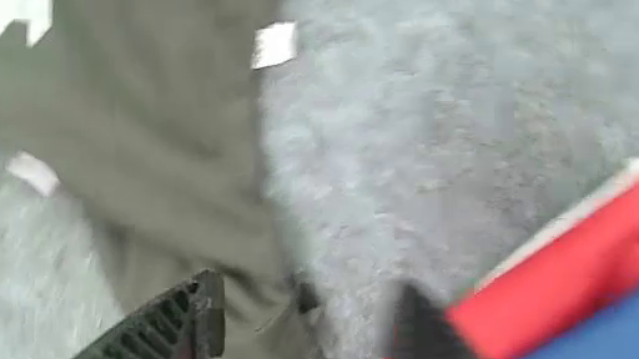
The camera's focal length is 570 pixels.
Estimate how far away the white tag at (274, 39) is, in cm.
23.1
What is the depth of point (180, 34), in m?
0.24
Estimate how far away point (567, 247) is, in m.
0.23
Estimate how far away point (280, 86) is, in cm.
24.6
